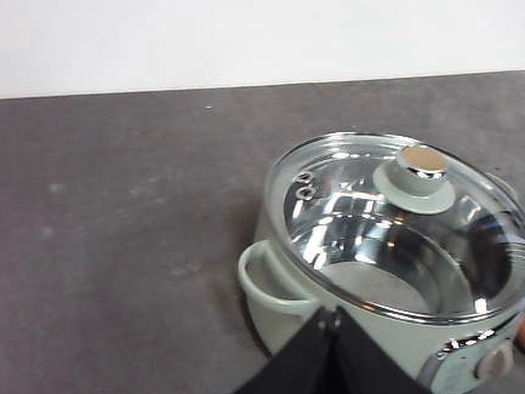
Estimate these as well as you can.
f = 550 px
**Question:** I need the approach-axis distance from the fingertips to the lid near (400,227).
**Answer:** ~0.414 meters

**Question:** Side offset from my fingertips to the lid near (400,227)?
**Answer:** Right by 0.073 meters

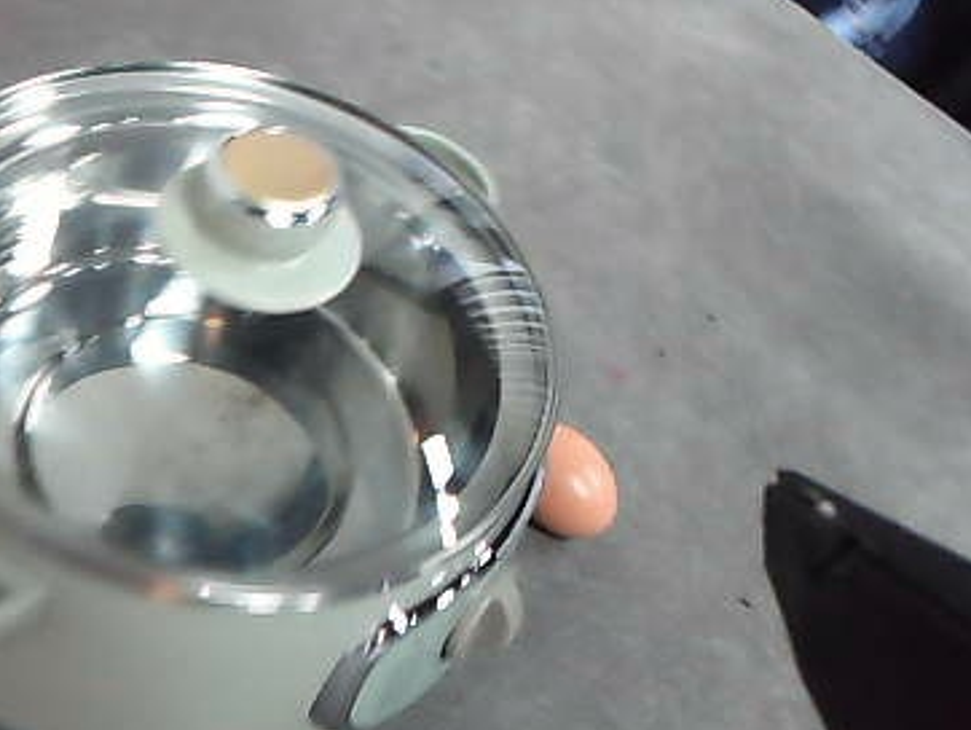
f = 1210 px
**Question:** I need the approach-axis distance from the fingertips to the pot near (183,457).
**Answer:** ~0.331 meters

**Question:** Side offset from my fingertips to the egg near (572,487)?
**Answer:** Right by 0.097 meters

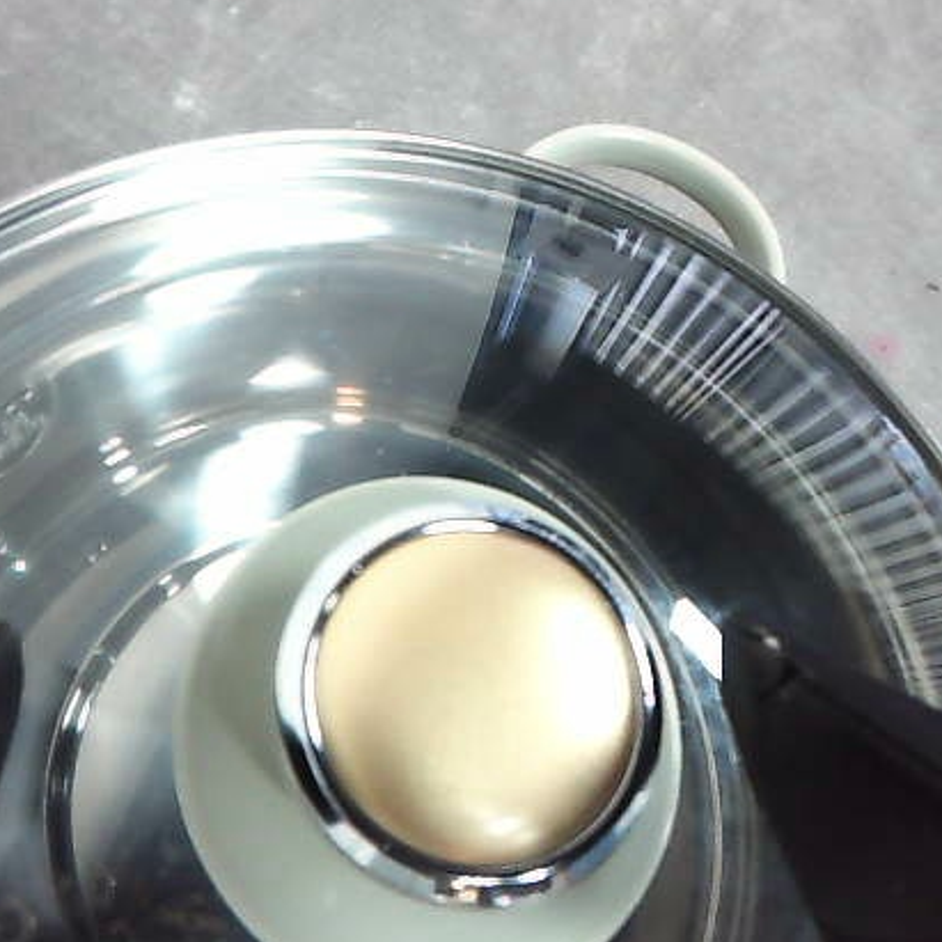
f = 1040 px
**Question:** I need the approach-axis distance from the fingertips to the pot side handle near (654,166).
**Answer:** ~0.144 meters

**Question:** Side offset from my fingertips to the pot side handle near (654,166)?
**Answer:** Right by 0.068 meters

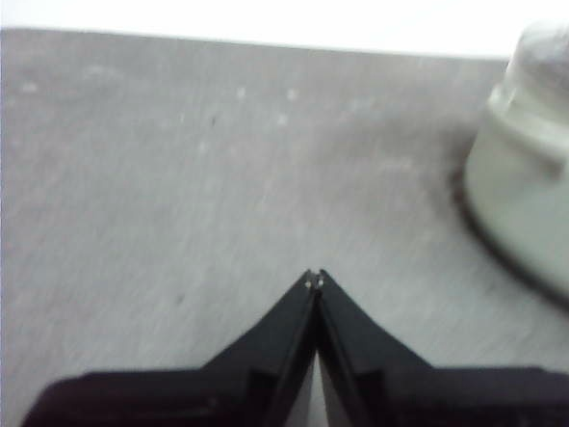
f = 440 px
**Question:** I need the approach-axis distance from the fingertips to the pot near (551,226).
**Answer:** ~0.147 meters

**Question:** Side offset from my fingertips to the pot near (551,226)?
**Answer:** Right by 0.154 meters

